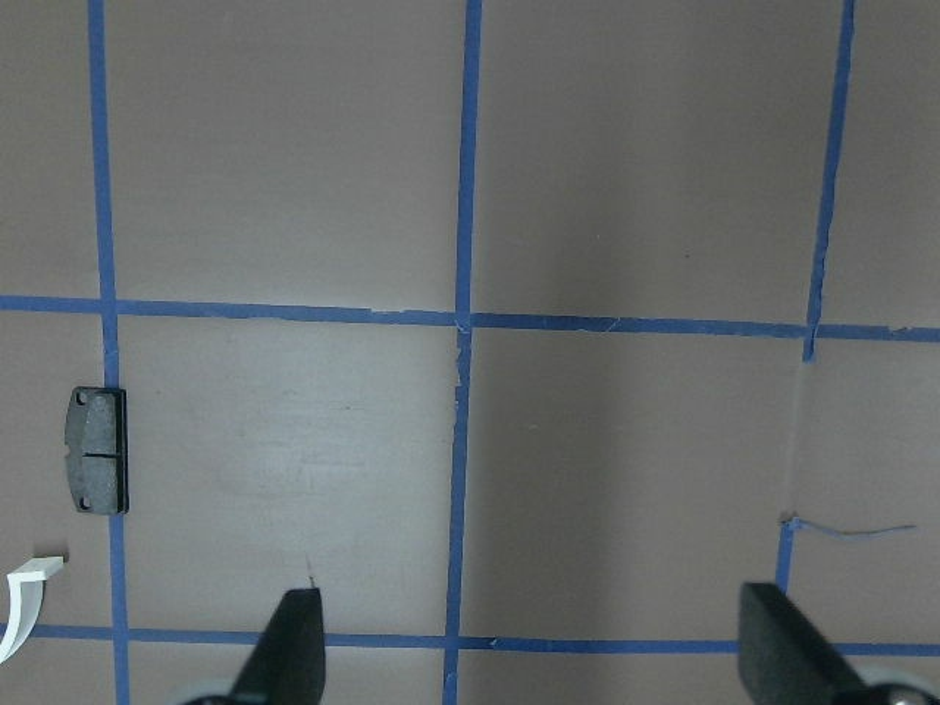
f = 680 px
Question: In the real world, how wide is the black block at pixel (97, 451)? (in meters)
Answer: Probably around 0.042 m.

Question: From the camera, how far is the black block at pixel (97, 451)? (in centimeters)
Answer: The black block at pixel (97, 451) sits about 47.0 cm away.

